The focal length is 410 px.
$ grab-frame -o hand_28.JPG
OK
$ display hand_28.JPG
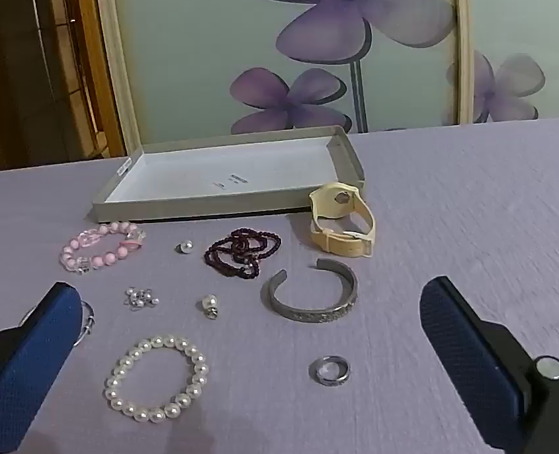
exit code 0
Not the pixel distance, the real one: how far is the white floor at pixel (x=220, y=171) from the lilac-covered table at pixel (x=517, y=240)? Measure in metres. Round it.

about 0.36 meters

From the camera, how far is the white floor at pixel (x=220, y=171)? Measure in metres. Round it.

about 0.52 meters

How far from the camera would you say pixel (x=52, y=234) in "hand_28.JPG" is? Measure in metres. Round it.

about 0.42 meters

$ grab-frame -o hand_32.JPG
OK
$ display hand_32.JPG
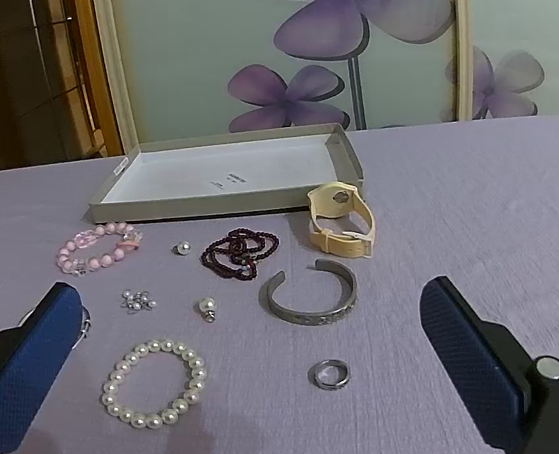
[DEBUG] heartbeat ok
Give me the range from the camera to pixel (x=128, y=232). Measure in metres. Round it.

about 0.39 meters

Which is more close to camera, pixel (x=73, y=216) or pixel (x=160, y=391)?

pixel (x=160, y=391)

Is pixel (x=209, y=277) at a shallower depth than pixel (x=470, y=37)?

yes

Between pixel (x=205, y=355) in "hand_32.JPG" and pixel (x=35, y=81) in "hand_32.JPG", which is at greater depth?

pixel (x=35, y=81) in "hand_32.JPG"

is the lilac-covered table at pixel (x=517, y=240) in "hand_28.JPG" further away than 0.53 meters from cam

no

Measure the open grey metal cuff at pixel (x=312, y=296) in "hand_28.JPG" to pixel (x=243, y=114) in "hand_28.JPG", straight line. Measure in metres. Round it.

about 0.69 meters

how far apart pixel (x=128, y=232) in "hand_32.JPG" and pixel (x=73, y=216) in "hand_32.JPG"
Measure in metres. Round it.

about 0.11 meters

